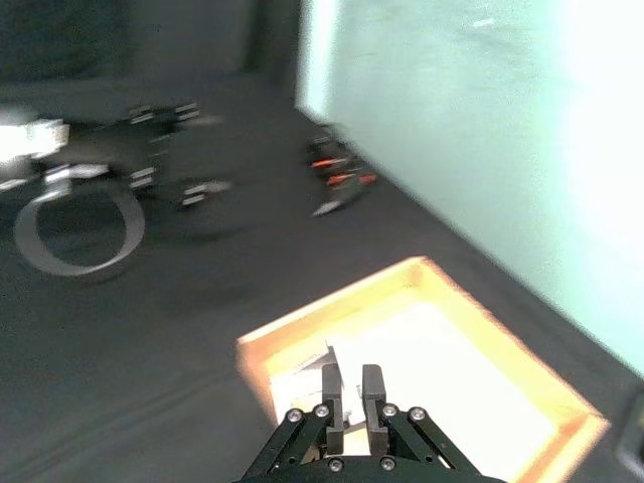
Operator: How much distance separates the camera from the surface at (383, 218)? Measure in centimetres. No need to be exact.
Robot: 51
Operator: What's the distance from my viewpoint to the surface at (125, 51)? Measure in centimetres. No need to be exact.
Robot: 75
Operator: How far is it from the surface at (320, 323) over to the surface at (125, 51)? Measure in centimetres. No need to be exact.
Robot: 70
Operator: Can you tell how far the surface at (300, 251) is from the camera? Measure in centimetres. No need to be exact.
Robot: 44
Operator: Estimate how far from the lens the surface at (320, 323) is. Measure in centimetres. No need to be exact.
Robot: 35
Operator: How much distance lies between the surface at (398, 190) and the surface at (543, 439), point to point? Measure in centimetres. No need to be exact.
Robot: 34
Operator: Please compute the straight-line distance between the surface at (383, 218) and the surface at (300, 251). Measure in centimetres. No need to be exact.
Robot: 13
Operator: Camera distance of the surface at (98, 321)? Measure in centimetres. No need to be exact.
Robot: 33
